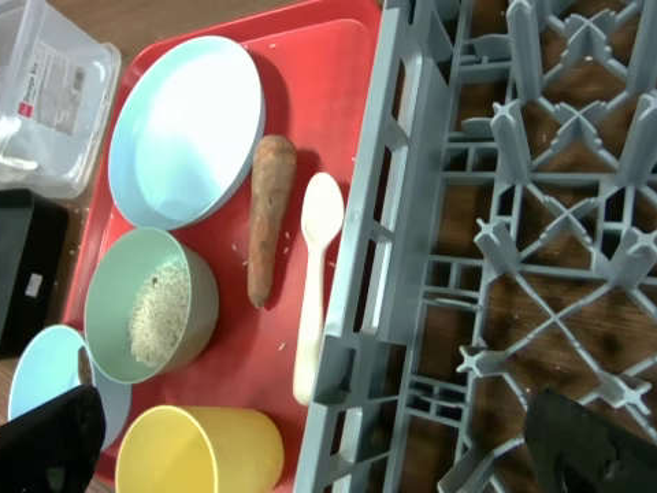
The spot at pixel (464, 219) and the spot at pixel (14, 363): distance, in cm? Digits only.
49.3
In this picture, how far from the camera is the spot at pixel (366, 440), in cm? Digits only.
23.2
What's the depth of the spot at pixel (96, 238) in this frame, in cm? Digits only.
43.9
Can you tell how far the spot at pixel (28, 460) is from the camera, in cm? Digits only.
6.9
